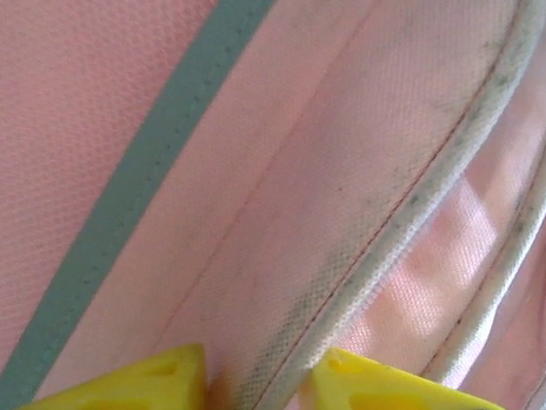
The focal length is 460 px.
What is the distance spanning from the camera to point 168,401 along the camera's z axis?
0.068 metres

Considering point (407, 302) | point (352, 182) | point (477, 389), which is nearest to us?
point (352, 182)

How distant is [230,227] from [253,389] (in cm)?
3.2

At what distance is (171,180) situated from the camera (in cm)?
9.7

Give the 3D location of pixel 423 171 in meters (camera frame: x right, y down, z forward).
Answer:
(0.025, -0.006, 0.080)

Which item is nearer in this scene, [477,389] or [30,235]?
[30,235]

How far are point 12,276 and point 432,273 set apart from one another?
9.7cm

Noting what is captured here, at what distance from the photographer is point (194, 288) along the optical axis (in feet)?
0.318

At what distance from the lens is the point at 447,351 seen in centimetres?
11.3

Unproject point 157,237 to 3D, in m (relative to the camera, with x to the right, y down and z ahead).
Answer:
(-0.025, 0.007, 0.099)

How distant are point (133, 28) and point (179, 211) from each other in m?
0.040

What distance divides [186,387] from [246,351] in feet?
0.046

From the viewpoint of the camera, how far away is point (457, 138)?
0.082 metres

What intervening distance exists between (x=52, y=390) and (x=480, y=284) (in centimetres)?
10.4

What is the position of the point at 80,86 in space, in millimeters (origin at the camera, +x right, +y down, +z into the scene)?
(-42, -26, 97)

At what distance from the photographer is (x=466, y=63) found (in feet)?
0.275

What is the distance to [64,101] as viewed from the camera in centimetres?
9.7

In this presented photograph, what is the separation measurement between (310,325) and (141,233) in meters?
0.043

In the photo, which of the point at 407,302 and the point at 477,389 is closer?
the point at 407,302

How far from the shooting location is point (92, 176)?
0.100 metres

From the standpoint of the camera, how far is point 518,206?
0.110 m

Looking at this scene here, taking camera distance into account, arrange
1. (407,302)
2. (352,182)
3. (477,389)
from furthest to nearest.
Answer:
(477,389) > (407,302) > (352,182)
